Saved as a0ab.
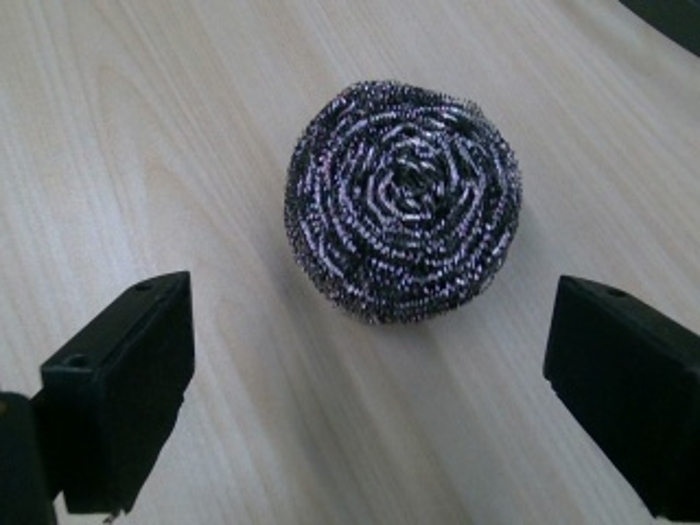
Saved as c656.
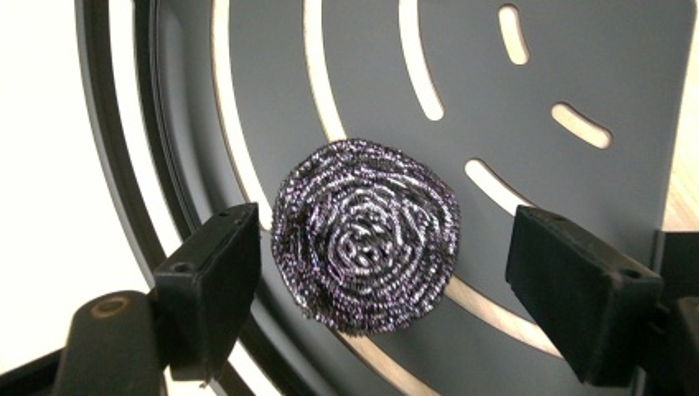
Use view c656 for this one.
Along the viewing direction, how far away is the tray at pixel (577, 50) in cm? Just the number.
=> 14
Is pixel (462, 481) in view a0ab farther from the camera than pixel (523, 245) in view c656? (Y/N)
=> Y
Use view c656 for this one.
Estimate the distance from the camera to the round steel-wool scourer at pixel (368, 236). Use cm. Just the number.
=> 11
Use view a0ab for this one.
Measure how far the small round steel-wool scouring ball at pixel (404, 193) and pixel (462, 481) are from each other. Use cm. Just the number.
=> 8
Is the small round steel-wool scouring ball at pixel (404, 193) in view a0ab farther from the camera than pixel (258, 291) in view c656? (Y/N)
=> N
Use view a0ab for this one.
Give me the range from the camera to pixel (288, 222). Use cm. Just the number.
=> 13
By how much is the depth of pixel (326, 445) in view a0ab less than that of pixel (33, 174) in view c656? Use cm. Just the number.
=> 2
